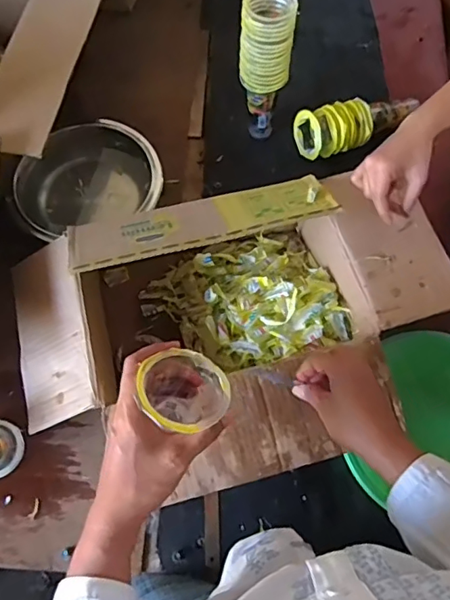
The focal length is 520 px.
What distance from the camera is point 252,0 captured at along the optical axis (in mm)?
703

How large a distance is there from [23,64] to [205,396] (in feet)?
1.977

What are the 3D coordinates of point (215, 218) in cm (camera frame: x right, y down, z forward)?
(-1.1, -10.0, 63.9)

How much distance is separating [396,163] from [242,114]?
0.372 metres

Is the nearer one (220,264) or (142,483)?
(142,483)

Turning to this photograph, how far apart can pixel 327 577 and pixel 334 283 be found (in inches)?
17.95

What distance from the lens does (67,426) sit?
70.3 centimetres

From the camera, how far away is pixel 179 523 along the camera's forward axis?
2.140ft

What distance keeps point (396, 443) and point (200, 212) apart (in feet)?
1.184

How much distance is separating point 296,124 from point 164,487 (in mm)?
646

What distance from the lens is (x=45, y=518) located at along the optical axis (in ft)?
2.178

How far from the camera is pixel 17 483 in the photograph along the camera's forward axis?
26.70 inches

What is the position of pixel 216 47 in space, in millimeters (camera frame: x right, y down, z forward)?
(-16, -463, 949)

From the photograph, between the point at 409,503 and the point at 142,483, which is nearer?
the point at 142,483

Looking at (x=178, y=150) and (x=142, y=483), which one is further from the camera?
(x=178, y=150)

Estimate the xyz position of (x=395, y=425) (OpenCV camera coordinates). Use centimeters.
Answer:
(16.2, 12.0, 49.1)

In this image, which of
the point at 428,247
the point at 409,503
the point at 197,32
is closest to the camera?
the point at 409,503

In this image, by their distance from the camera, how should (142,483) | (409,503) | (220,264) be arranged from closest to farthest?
(142,483)
(409,503)
(220,264)

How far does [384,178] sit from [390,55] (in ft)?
1.526

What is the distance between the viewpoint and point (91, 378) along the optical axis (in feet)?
1.982

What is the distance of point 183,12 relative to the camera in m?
1.024

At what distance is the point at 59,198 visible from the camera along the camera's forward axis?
2.717 ft

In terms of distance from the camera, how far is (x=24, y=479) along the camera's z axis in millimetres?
681
